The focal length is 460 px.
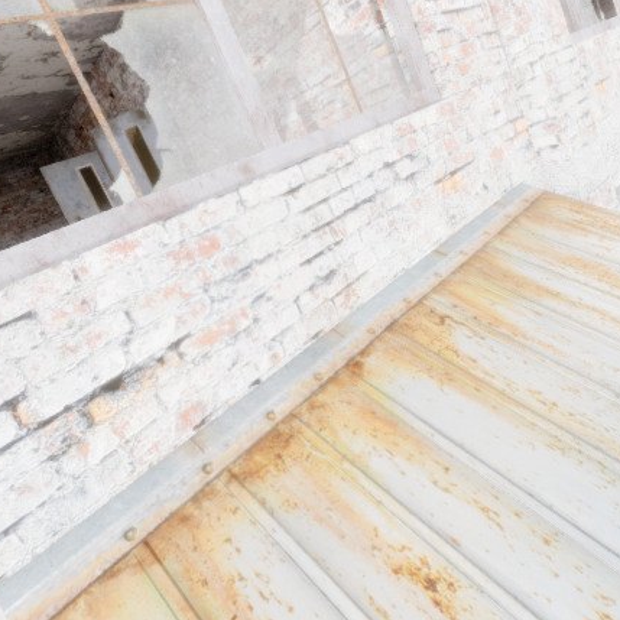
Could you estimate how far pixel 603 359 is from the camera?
5.93ft

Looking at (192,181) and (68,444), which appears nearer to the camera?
(68,444)

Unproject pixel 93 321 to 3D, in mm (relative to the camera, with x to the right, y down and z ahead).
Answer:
(-652, 25, 1442)

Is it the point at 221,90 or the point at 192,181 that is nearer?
the point at 192,181

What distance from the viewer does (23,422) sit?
1.35m

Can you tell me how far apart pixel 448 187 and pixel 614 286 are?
0.95 m

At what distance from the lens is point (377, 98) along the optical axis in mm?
3415

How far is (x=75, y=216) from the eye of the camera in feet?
23.7

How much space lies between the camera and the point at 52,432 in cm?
139

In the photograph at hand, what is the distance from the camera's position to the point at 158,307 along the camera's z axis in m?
1.55

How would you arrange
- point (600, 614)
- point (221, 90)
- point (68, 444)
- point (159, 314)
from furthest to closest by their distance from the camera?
1. point (221, 90)
2. point (159, 314)
3. point (68, 444)
4. point (600, 614)

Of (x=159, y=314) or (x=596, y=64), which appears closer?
(x=159, y=314)

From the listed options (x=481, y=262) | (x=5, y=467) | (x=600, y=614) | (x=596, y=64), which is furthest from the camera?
(x=596, y=64)

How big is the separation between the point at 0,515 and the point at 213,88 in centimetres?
460

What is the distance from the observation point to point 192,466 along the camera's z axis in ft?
5.10

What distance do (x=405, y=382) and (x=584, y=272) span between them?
118 centimetres

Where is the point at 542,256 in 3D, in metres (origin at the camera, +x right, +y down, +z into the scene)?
(1.20, -0.28, 2.32)

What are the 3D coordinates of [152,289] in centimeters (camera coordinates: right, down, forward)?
(-51, -8, 154)

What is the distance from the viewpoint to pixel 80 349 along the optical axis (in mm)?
1424

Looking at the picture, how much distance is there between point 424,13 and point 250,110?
1.36 meters

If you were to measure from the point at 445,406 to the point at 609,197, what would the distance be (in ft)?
8.81

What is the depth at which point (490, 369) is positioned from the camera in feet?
5.88

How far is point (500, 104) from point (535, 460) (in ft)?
7.53
